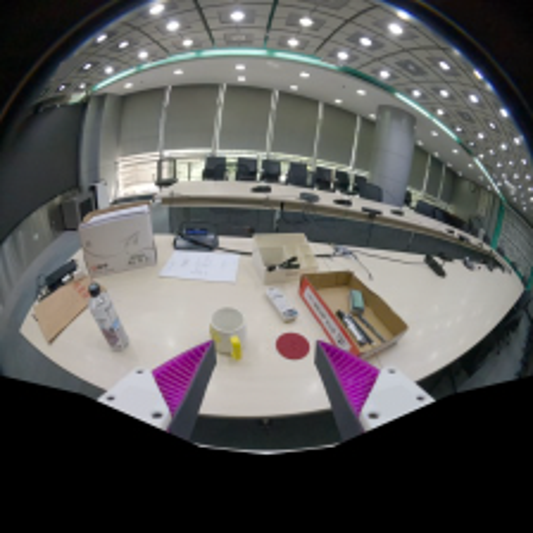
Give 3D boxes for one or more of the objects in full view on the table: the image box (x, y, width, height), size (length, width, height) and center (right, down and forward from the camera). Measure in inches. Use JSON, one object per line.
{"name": "white mug", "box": [209, 307, 36, 52], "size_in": [4.4, 3.0, 3.3], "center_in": [-3.6, 6.6, 18.5]}

